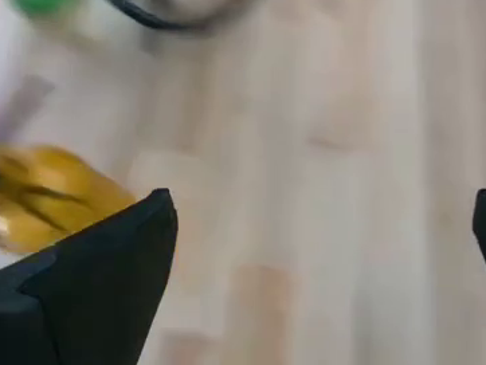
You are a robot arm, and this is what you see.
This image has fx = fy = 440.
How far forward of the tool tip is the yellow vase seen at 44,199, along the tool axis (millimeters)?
roughly 108 mm

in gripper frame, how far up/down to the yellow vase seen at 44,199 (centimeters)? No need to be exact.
down: 6 cm

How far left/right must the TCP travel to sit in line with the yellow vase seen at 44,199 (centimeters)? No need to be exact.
left: 14 cm

